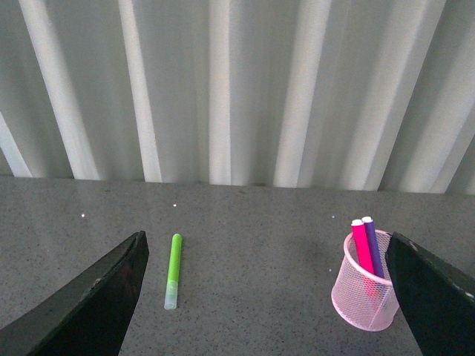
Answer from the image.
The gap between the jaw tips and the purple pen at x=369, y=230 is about 31.5 centimetres.
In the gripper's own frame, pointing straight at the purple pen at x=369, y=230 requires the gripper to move down.
